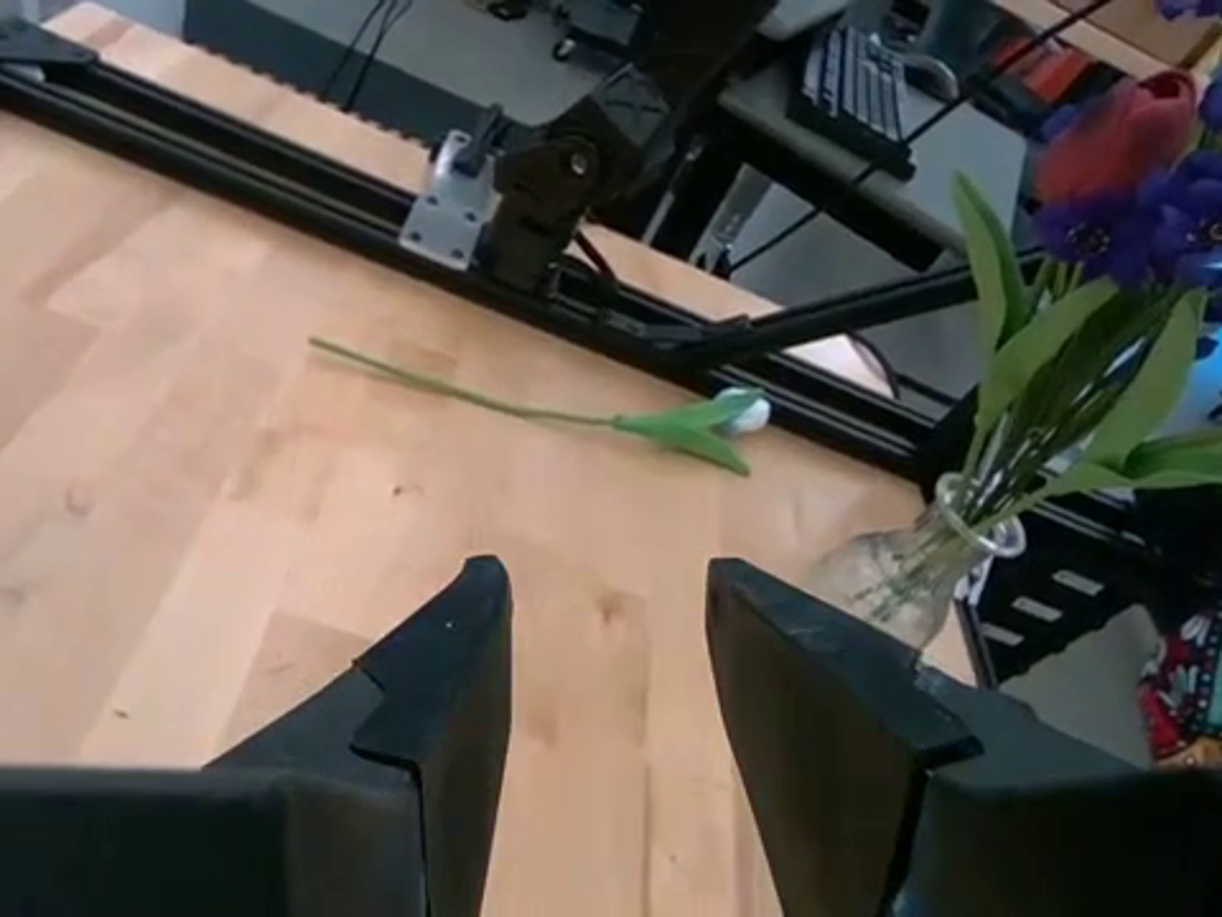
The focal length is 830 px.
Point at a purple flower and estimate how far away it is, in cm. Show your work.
Location: (1095, 233)
Endpoints: (1094, 197), (1094, 276)
Apparent size = 276 − 197 = 79 px
Physical size ≈ 2.6 cm
Depth = focal length × physical size / apparent size = 830 × 2.6 / 79 = 27.3 cm
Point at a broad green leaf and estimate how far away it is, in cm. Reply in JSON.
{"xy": [1151, 393], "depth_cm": 29.2}
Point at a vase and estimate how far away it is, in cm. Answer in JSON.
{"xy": [887, 576], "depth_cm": 44.3}
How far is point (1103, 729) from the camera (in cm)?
193.6
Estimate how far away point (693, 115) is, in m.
0.931
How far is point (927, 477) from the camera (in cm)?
64.5
